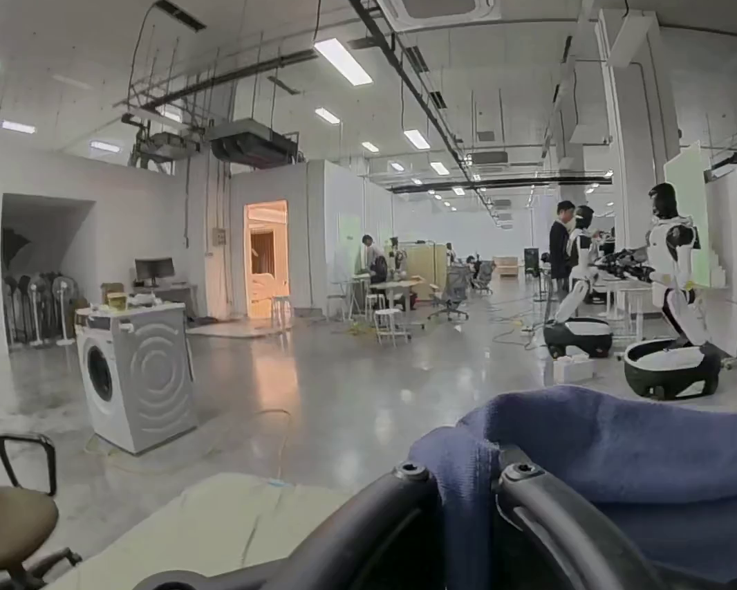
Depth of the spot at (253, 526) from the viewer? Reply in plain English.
0.83m.
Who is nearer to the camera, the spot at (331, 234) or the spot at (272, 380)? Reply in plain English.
The spot at (272, 380) is nearer the lens.
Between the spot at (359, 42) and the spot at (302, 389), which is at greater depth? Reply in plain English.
the spot at (359, 42)
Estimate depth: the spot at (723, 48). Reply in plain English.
Roughly 3.95m from the viewpoint.
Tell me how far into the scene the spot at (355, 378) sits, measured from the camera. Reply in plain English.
That's 3.74m.
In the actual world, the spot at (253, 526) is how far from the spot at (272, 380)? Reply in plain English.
It's about 3.12m.
